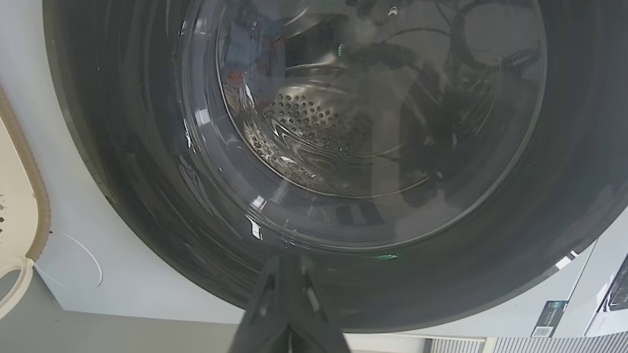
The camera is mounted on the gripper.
**Question:** Quick sanity check: pixel column 222, row 245 more than 20 cm out from the camera?
A: No
B: Yes
**Answer:** B

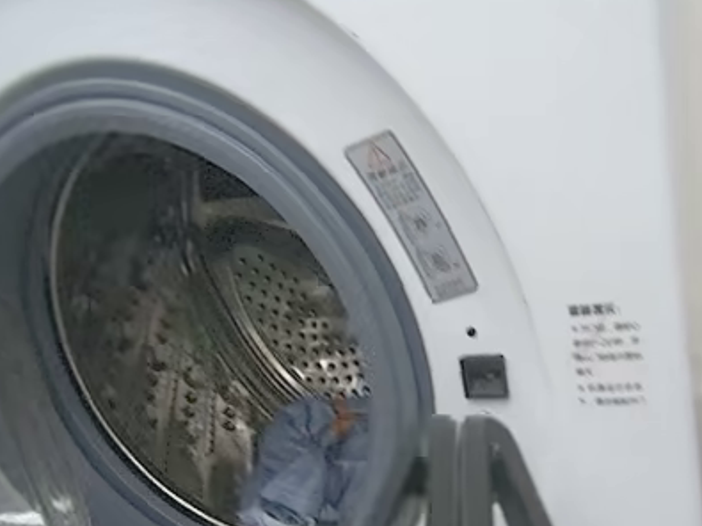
**Question:** Quick sanity check: the steel drum at pixel column 160, row 349 more than 200 cm out from the camera?
A: Yes
B: No
**Answer:** B

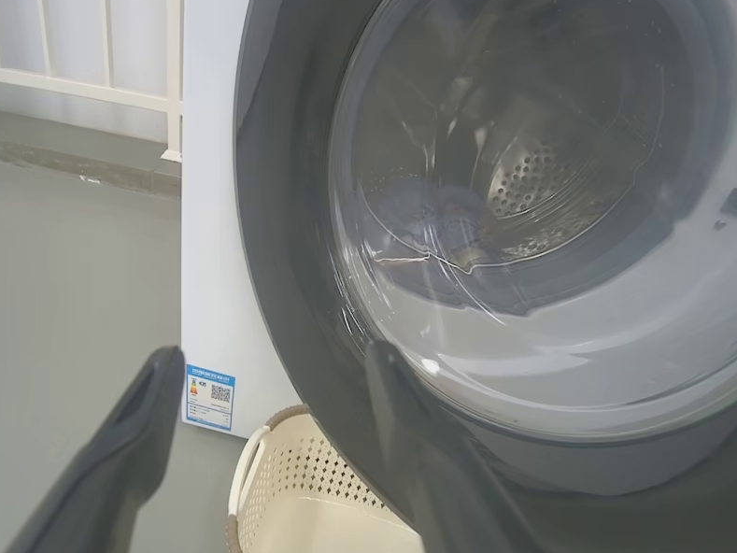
**Question:** Quick sanity check: the door at pixel column 290, row 228 more than 30 cm out from the camera?
A: No
B: Yes
**Answer:** B

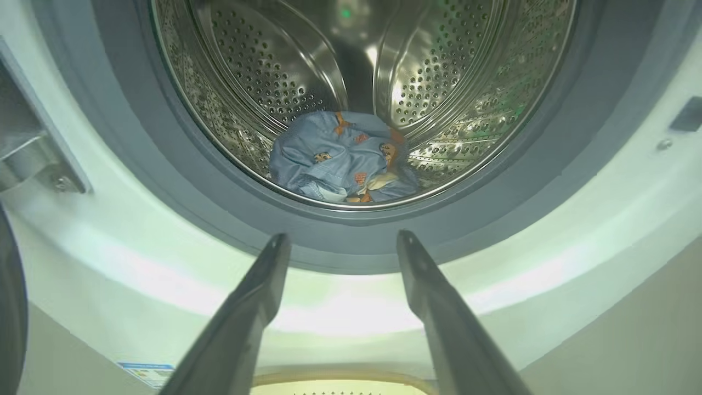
**Question:** Quick sanity check: pixel column 514, row 281 more than 10 cm out from the camera?
A: No
B: Yes
**Answer:** B

